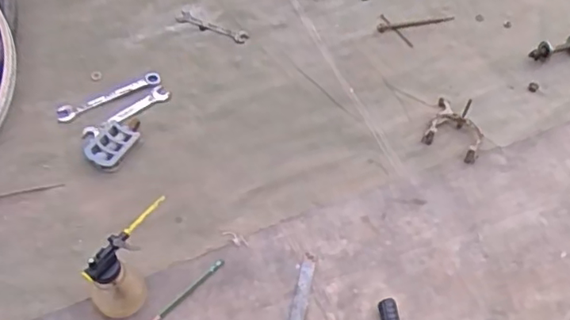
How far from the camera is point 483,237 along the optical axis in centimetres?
95.0

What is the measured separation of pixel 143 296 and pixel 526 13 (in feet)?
3.112

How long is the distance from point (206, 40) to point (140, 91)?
191mm

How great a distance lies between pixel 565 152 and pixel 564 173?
0.045 metres

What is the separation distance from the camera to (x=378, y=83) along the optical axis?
1.094 m

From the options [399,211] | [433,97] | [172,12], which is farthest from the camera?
[172,12]

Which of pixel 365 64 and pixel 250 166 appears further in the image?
pixel 365 64

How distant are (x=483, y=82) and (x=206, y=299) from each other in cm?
68.3

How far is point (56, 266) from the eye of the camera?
888 millimetres

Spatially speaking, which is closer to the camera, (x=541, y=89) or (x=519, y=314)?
(x=519, y=314)

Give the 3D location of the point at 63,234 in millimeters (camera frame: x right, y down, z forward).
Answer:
(-360, 120, 908)

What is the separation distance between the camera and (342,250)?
3.064 feet

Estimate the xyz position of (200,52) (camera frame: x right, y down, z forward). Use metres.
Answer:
(-0.173, -0.219, 1.158)

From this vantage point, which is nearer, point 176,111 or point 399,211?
point 399,211

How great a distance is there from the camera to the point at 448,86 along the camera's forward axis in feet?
3.656

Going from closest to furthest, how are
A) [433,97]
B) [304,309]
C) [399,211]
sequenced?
[304,309]
[399,211]
[433,97]

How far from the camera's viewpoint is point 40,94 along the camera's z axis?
1078mm

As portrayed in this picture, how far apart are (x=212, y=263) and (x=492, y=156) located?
1.772 feet

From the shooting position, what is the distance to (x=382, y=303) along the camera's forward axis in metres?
0.857

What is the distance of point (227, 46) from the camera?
1.176m

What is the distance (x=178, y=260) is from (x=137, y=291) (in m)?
0.079

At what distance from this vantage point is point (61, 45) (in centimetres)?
114.1

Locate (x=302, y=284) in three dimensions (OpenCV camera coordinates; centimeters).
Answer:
(2.8, 20.1, 89.2)
